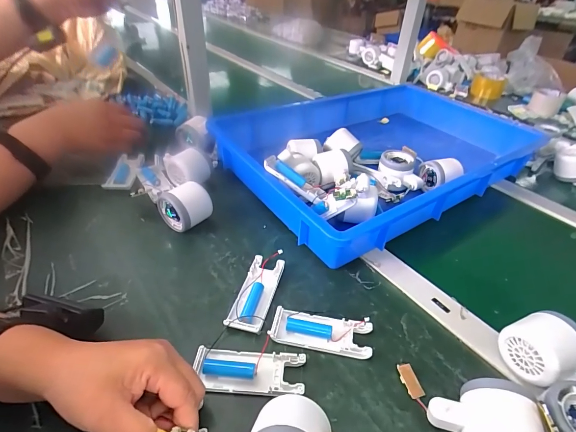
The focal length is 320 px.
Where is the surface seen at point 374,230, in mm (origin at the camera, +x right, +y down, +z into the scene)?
(103, 18, 382)

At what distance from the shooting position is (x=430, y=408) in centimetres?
26.8

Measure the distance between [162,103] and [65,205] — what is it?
0.363 meters

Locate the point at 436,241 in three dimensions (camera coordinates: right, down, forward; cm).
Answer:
(30.9, 5.3, 65.5)

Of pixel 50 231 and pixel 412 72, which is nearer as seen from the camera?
pixel 50 231

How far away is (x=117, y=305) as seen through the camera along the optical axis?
37.0 centimetres

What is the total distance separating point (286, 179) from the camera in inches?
17.86

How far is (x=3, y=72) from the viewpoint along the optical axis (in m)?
0.747

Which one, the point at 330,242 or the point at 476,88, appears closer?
the point at 330,242

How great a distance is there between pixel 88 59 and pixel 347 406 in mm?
912

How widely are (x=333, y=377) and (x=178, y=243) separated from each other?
271mm

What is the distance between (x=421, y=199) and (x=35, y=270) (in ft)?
1.606

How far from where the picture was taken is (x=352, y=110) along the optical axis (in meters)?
0.731

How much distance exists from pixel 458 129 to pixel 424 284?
48.6 centimetres

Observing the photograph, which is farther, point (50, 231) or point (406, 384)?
point (50, 231)

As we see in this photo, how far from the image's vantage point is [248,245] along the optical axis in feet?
1.468

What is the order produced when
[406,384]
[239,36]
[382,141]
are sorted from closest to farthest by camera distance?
[406,384], [382,141], [239,36]

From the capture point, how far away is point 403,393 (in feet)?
0.986

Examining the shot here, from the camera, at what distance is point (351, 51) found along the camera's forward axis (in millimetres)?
1272

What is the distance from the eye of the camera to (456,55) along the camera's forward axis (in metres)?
1.083

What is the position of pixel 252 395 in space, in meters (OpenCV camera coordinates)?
(-0.033, 0.167, 0.298)

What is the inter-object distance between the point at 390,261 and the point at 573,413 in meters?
0.228

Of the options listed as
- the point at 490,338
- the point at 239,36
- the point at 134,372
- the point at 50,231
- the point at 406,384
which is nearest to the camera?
the point at 134,372
